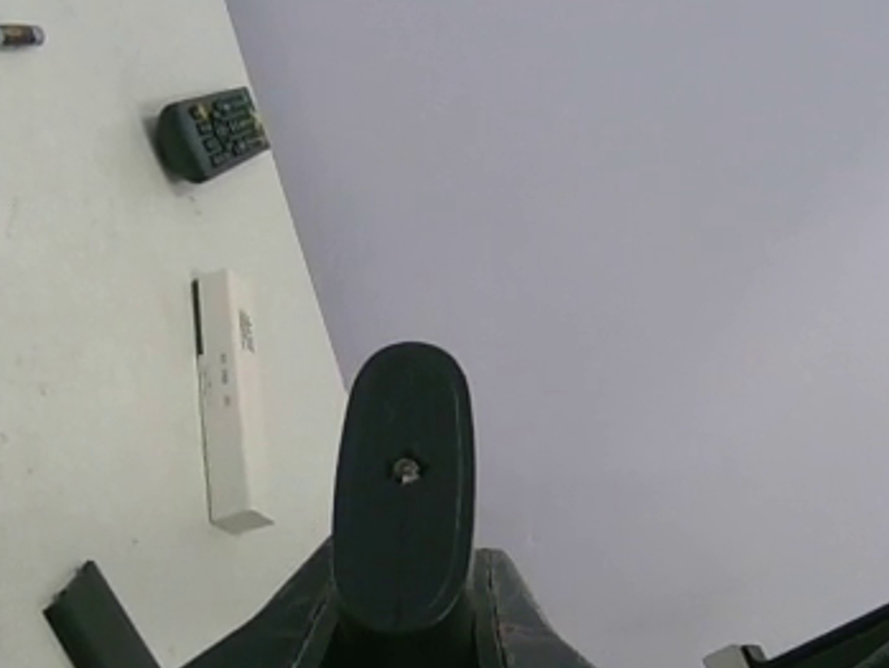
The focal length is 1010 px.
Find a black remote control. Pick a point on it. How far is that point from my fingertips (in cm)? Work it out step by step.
Where the fingertips would meet: pixel (417, 563), depth ≈ 14.9 cm
Black remote control: pixel (210, 136), depth ≈ 60.7 cm
Forward = object depth − fingertip depth = 60.7 − 14.9 = 45.8 cm
Right of the fingertips ≈ -14.1 cm
Down from the fingertips ≈ -20.6 cm
Straight-line distance = √(forward² + right² + down²) = √(45.8² + (-14.1)² + (-20.6)²) = 52.2 cm
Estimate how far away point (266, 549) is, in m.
0.58
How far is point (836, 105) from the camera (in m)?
0.75
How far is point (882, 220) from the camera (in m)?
0.76
